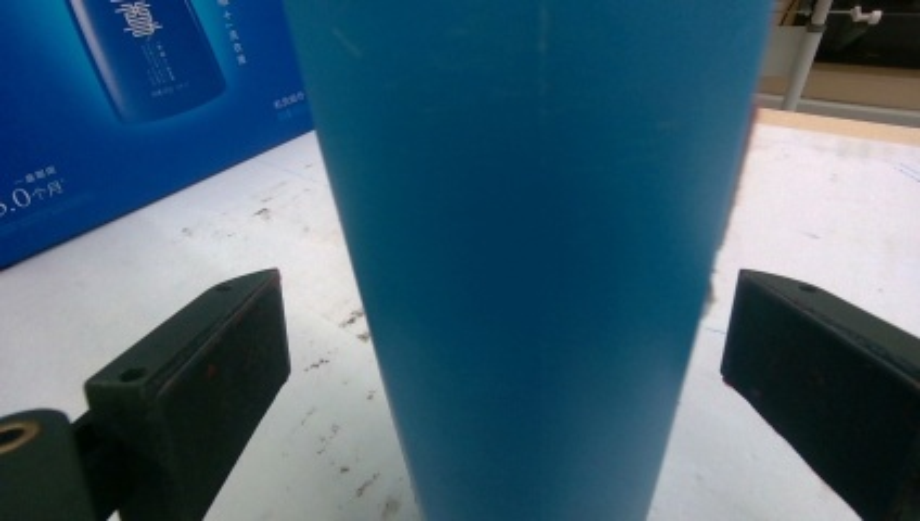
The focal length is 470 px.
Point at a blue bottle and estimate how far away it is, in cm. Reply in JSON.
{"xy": [155, 61], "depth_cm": 31.4}
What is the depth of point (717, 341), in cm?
19.1
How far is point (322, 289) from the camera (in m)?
0.243
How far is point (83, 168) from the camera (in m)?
0.301
